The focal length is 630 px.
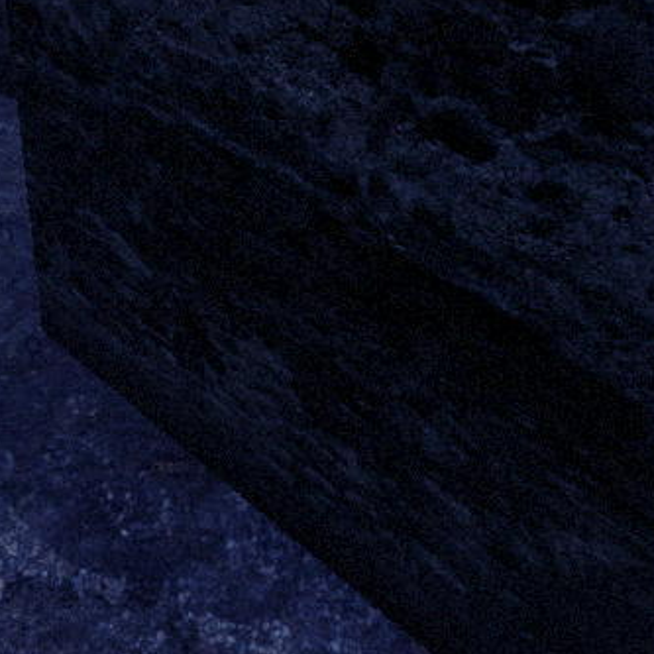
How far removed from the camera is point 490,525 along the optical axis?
292cm

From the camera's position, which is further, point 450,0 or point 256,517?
point 256,517

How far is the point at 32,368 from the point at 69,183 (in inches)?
64.5

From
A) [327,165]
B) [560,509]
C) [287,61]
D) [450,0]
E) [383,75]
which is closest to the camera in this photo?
[450,0]

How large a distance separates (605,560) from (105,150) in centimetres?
287

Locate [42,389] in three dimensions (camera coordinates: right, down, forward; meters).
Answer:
(-1.94, 0.39, 4.45)

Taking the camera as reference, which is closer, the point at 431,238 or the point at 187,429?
the point at 431,238

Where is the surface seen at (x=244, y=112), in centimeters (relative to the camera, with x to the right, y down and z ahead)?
(-33, -86, 239)

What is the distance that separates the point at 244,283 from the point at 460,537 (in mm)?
1527

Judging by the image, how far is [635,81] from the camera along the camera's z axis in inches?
60.0

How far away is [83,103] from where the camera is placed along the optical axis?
9.84 feet

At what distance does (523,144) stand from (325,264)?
3.36ft

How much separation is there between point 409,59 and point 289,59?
1.61 feet

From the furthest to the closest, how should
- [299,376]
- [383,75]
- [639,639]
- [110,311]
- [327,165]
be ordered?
[110,311] → [639,639] → [299,376] → [327,165] → [383,75]

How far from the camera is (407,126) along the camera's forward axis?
199 centimetres

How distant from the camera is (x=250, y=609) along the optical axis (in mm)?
3834

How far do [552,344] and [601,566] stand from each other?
3.39 feet

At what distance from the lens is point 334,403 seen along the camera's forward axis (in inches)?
122

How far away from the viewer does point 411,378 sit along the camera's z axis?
2.67 metres

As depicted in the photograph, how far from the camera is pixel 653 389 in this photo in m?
2.04

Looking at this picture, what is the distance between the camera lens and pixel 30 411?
4331 mm

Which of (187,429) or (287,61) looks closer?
(287,61)

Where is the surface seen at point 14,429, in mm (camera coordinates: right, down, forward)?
(-2005, 612, 4235)
